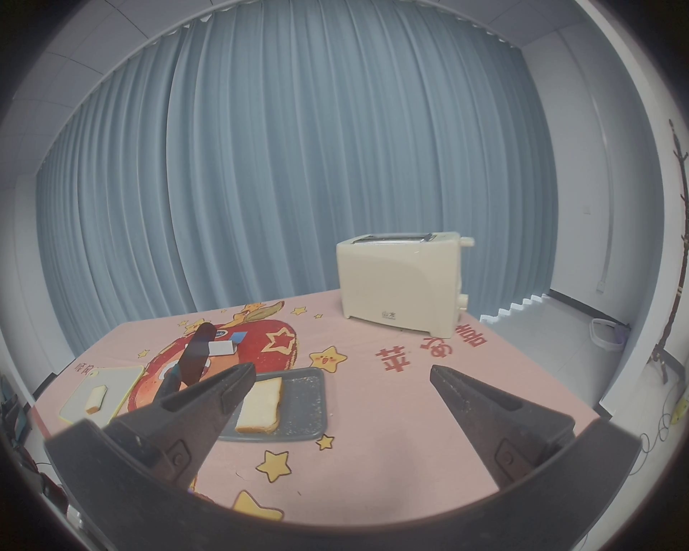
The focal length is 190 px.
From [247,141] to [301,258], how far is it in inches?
28.59

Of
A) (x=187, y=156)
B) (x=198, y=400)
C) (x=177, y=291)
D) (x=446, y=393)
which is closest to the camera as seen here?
(x=198, y=400)

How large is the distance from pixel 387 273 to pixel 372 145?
0.951 m

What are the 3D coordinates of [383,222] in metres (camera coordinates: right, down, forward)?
(0.231, -0.311, 1.048)

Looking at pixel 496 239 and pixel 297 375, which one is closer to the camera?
pixel 297 375

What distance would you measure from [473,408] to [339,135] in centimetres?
113.5

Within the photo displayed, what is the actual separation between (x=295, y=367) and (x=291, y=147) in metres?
1.029

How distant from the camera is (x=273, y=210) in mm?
926

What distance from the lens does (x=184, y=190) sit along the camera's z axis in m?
0.818

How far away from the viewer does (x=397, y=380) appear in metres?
0.227

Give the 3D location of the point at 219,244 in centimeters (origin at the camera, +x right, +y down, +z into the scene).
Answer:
(-71.8, -18.0, 94.7)

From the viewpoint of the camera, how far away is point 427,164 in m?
0.978

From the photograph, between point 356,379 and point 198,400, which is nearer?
point 198,400

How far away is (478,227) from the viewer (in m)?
1.131

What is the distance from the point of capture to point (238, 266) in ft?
3.390

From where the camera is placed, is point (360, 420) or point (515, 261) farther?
point (515, 261)

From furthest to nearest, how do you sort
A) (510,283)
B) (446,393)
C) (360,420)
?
(510,283) > (360,420) > (446,393)

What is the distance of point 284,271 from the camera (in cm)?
103.4

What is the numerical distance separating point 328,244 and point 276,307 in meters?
0.598

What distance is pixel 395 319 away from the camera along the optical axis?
32.5cm

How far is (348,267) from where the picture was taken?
1.159ft

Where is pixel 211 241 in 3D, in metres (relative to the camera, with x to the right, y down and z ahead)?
(-0.749, -0.194, 0.919)

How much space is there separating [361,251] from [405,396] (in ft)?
0.770
